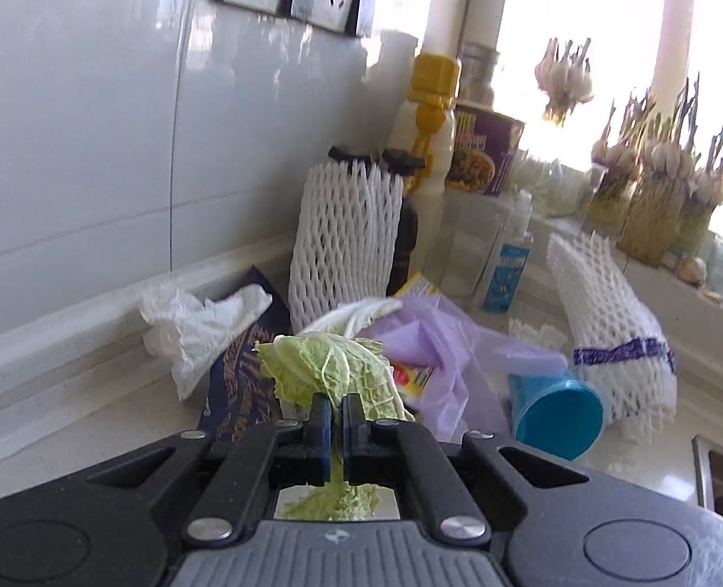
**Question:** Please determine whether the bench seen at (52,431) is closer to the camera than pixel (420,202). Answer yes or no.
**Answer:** yes

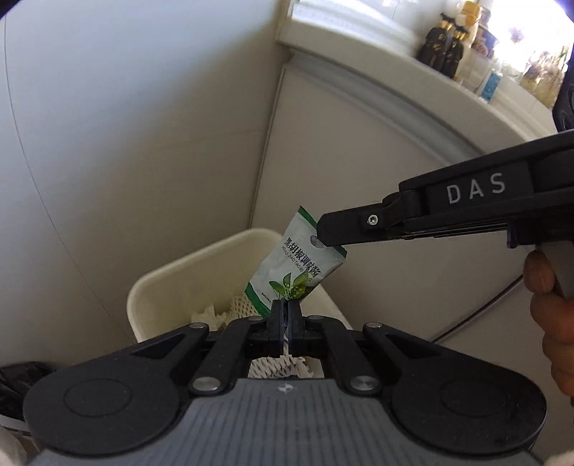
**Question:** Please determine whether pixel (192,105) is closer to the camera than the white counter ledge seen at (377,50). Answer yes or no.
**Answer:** no

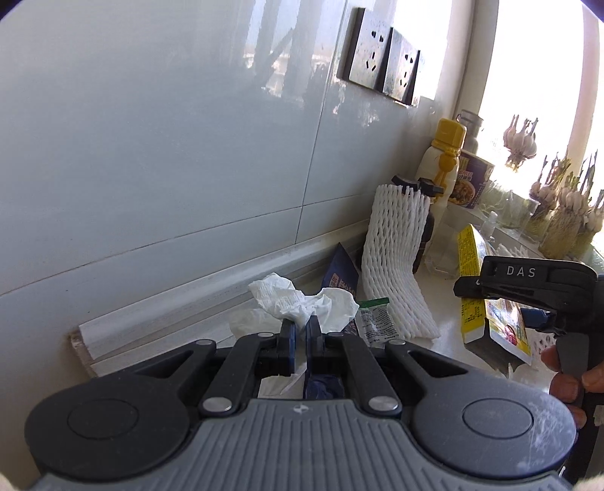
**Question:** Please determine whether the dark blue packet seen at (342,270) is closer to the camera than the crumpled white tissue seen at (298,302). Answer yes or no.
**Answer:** no

